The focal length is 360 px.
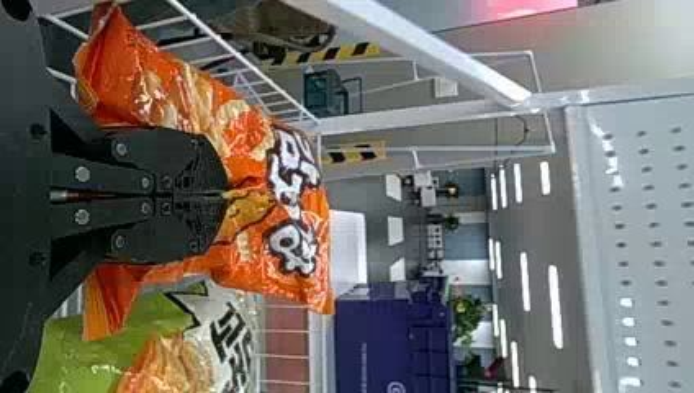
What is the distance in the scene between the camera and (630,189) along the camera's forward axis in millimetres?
307

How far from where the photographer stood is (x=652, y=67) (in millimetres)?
1688

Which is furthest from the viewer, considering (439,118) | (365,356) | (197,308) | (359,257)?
(359,257)

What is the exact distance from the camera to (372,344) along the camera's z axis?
990 mm

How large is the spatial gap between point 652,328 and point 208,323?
0.368 meters

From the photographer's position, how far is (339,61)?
2090 mm

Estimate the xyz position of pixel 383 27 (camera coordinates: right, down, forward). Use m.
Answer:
(0.021, -0.095, 0.200)

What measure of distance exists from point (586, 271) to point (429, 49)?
23.8 centimetres

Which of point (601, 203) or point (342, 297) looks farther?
point (342, 297)

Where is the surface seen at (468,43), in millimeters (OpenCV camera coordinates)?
(683, -851, 1977)

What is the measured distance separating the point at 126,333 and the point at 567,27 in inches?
89.51

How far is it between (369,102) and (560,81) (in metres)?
1.009

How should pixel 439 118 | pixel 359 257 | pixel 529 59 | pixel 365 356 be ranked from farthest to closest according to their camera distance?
pixel 529 59, pixel 359 257, pixel 365 356, pixel 439 118

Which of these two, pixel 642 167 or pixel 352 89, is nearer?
pixel 642 167

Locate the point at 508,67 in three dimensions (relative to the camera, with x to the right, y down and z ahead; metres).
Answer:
(0.859, -0.679, 1.880)

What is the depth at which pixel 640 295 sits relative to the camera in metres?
0.297

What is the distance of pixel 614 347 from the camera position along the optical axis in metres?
0.298

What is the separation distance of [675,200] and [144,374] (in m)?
0.421

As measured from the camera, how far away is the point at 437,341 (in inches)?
36.60

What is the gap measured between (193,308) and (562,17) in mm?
2249

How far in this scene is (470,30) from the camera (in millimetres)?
1988

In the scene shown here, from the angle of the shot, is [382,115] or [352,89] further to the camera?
[352,89]

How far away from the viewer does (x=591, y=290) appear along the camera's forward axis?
12.03 inches
